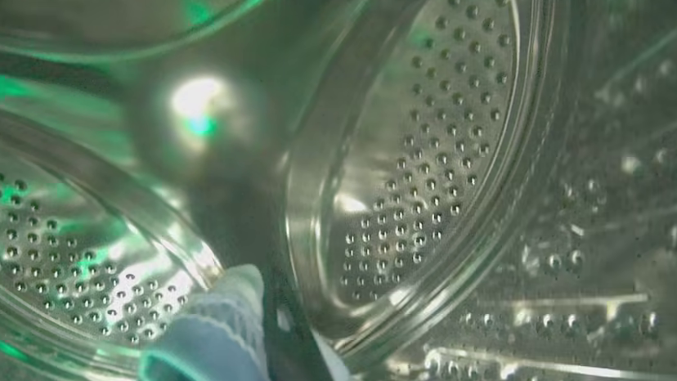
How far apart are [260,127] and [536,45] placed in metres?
0.208

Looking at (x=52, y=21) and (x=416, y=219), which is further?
(x=416, y=219)

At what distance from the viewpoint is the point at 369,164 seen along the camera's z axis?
1.090 feet

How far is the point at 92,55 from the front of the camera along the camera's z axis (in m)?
0.245

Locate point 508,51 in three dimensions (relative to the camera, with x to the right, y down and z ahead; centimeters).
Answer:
(12.3, -10.1, 32.8)

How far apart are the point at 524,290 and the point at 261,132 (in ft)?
0.736

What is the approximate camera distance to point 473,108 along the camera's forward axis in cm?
34.0

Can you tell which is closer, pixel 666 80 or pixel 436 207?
pixel 666 80

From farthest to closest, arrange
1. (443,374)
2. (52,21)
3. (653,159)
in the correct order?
(443,374) > (653,159) > (52,21)

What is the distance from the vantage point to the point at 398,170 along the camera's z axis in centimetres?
34.3

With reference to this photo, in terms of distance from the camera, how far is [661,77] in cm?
26.9

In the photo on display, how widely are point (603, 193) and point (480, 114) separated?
10.0 cm

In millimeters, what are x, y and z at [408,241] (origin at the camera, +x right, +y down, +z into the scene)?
(58, 44, 354)

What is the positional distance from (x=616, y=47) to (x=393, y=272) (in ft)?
0.713

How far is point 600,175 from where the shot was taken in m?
0.300

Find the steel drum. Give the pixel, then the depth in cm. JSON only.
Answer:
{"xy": [414, 168], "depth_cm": 34.6}

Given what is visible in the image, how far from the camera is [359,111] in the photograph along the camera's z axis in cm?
31.3

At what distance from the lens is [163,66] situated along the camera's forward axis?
25.8cm
